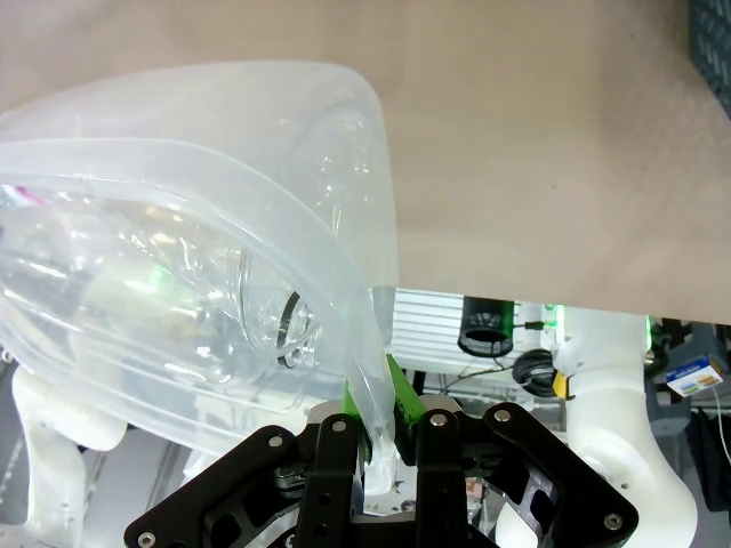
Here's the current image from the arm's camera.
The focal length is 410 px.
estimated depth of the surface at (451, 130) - 26.4 cm
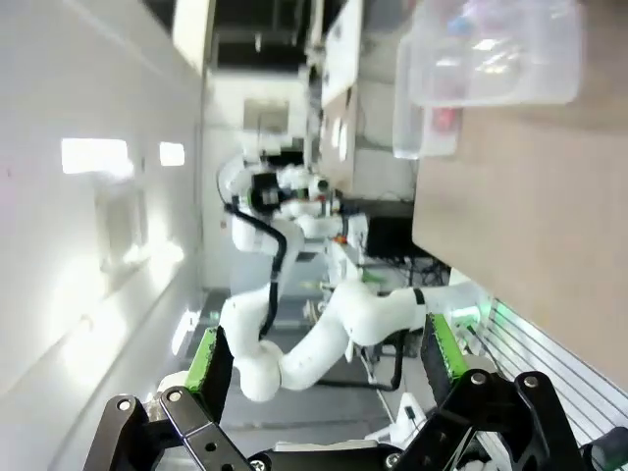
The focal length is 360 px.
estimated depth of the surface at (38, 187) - 195.6 cm
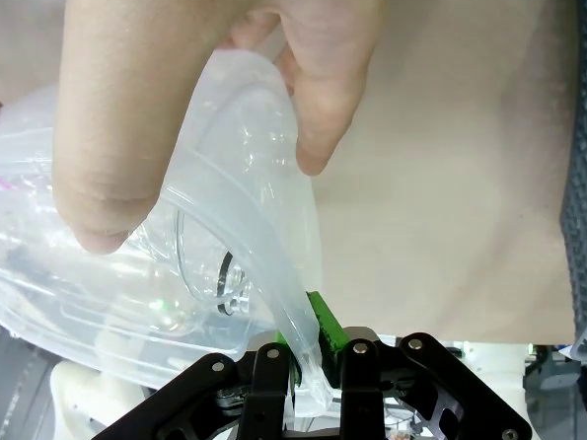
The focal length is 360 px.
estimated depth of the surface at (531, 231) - 28.3 cm
